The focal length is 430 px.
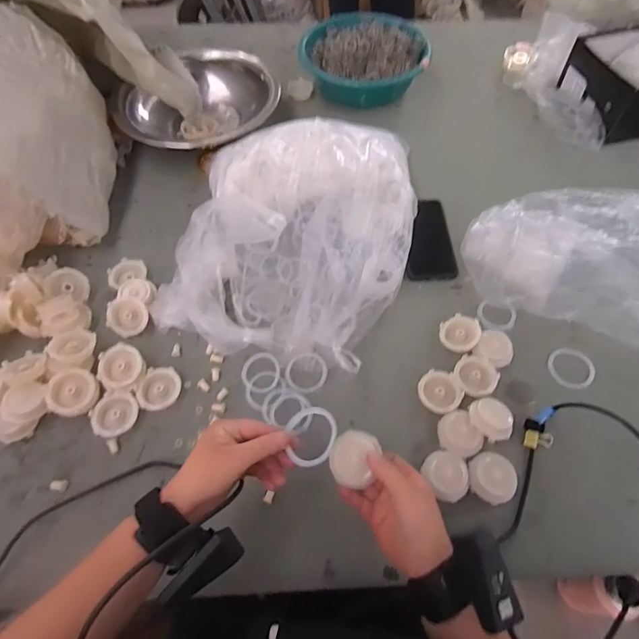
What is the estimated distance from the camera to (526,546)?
472 mm

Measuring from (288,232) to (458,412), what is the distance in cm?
37.5

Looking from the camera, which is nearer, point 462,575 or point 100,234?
point 462,575

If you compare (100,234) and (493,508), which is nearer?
(493,508)

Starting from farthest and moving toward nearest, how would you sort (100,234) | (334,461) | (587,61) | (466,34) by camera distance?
(466,34), (587,61), (100,234), (334,461)

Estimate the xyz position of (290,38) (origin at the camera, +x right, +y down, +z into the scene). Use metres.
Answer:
(-0.068, -0.688, 1.028)

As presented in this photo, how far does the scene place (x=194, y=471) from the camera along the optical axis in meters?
0.396

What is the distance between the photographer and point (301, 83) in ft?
2.964

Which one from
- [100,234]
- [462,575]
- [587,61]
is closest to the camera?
[462,575]

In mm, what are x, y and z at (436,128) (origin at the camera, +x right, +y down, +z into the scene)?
(246, -401, 873)

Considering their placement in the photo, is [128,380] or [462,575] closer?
[462,575]

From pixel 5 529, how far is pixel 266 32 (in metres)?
1.097

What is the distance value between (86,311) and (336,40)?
2.284 ft

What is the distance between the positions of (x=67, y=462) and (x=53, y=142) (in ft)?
1.513

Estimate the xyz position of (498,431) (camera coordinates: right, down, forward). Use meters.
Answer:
(0.216, 0.134, 0.511)

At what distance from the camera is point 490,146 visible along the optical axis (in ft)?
2.667

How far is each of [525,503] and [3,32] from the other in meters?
1.007

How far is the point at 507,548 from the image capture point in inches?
18.55

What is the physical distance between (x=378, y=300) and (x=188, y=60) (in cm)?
61.8

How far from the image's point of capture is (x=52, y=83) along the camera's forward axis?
2.282 feet

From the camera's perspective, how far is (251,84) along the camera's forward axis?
845 mm

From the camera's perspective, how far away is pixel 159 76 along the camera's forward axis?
700mm

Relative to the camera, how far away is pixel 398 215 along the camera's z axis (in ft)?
2.059
